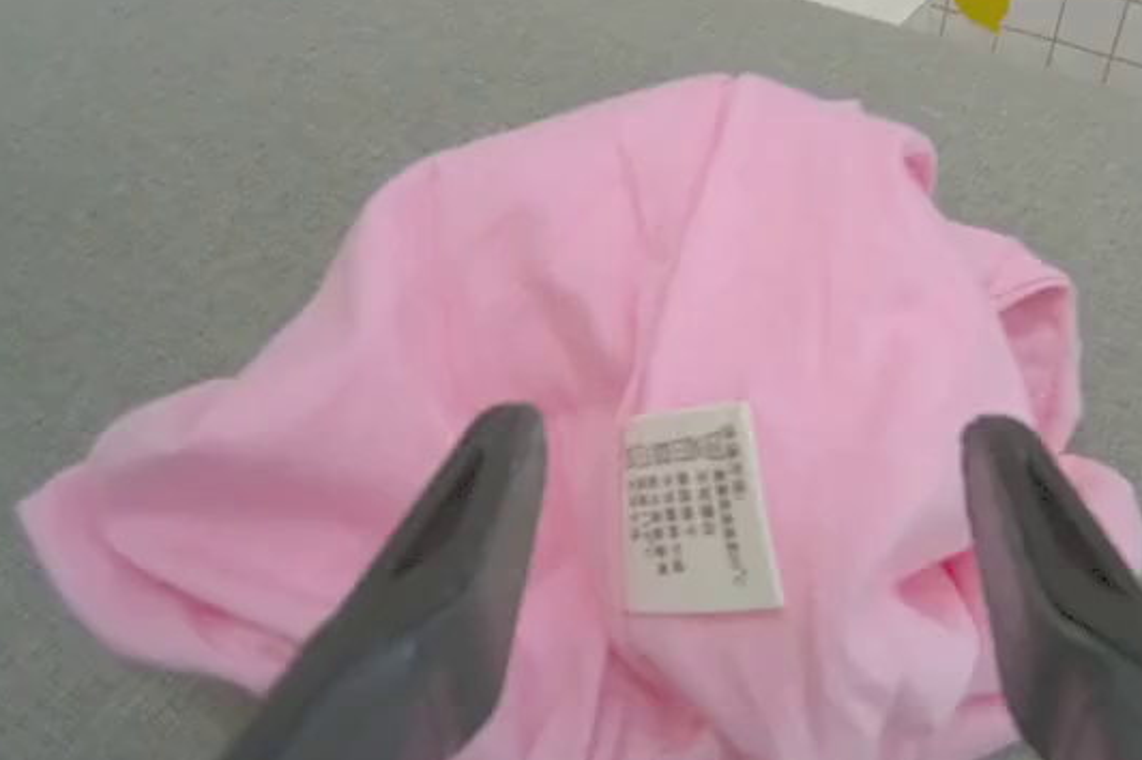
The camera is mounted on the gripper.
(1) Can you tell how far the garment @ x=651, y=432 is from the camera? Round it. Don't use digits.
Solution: fifteen centimetres
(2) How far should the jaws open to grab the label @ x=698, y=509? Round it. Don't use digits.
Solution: two centimetres
